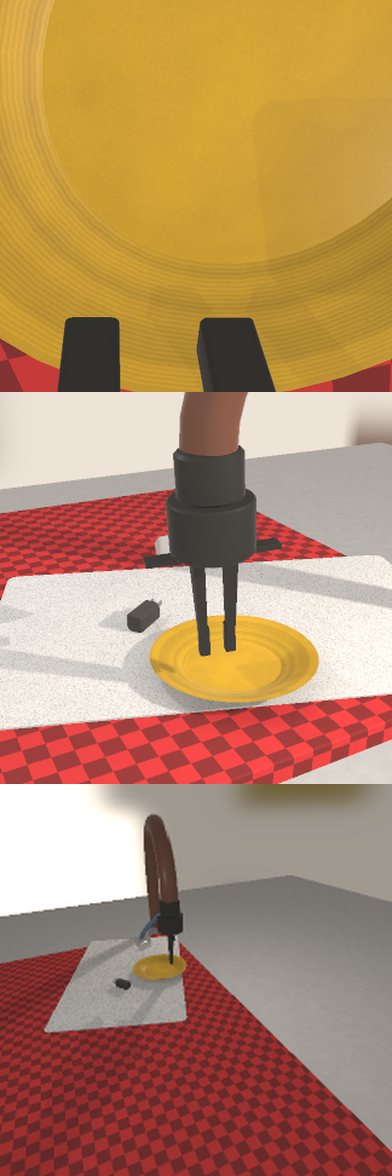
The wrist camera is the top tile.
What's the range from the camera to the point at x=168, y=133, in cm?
around 13.2 cm

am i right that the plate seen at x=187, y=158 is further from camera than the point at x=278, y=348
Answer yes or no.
no

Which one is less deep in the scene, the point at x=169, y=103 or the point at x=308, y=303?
the point at x=169, y=103

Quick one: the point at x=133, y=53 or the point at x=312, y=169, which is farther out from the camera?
the point at x=312, y=169

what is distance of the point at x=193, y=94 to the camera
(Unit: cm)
around 12.8 cm

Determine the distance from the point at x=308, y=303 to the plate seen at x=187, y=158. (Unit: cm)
around 6.2 cm

